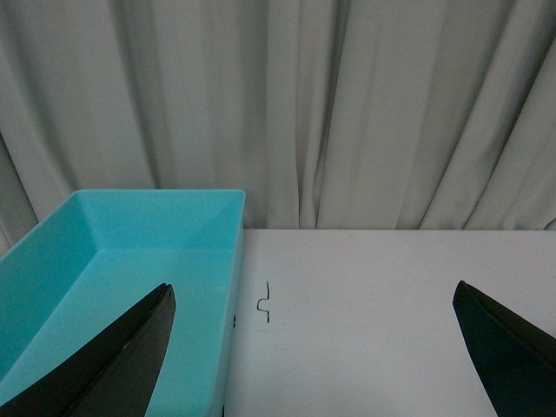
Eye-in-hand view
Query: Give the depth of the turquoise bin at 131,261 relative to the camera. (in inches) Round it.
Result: 19
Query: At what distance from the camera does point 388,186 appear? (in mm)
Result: 482
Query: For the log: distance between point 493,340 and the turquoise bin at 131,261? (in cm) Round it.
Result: 49
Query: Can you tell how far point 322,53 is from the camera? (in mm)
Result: 386
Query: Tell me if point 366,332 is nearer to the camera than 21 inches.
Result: yes
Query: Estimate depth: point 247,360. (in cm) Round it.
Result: 37
